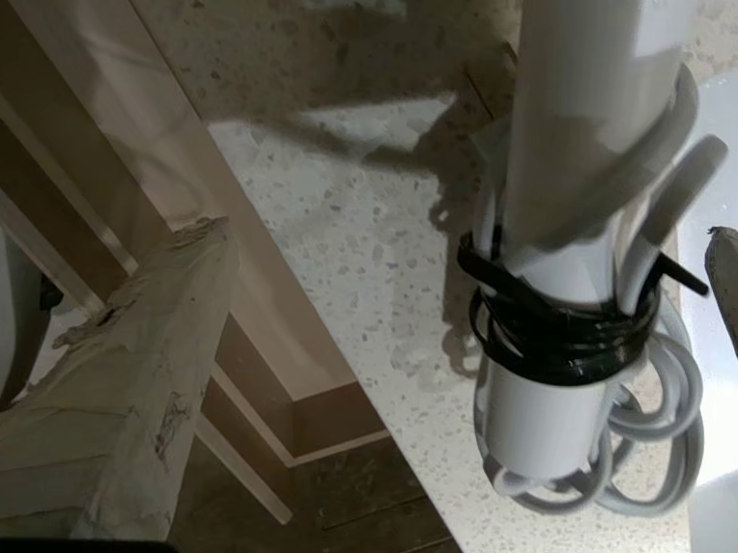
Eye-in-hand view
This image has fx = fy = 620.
[request] Taking pixel (310, 111) as the reference, how far behind it is pixel (29, 143) in depth? Use inches. Tell me briefly.
[reply] Pixel (29, 143) sits 19.3 inches further back.
[request] Depth order question: does pixel (619, 188) come after pixel (71, 190) going away from the camera? (yes/no)
[reply] No
[request] How far does pixel (130, 106) lie from the point of view of this shot? Use inches. Tell me briefly.
[reply] I'd estimate 30.2 inches.
[request] Quick one: pixel (601, 65) nearer the lens than pixel (227, 132)? (yes/no)
[reply] Yes
[request] How far from pixel (130, 106) is pixel (29, 143)? Use inches. Tell me briefly.
[reply] Around 5.0 inches, point to point.
